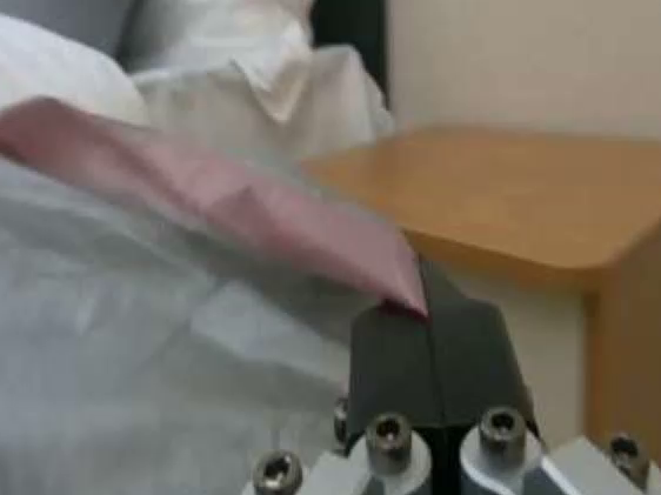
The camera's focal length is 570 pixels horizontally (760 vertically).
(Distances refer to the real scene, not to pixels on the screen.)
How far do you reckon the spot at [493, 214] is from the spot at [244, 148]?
Estimated: 0.363 metres.
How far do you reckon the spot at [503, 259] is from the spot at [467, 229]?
Estimated: 0.049 metres.
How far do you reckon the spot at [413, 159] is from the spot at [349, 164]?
Estimated: 0.070 metres.
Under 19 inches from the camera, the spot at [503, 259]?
yes
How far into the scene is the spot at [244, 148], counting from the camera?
0.701 metres, roughly.
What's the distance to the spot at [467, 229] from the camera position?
Its depth is about 0.401 metres.
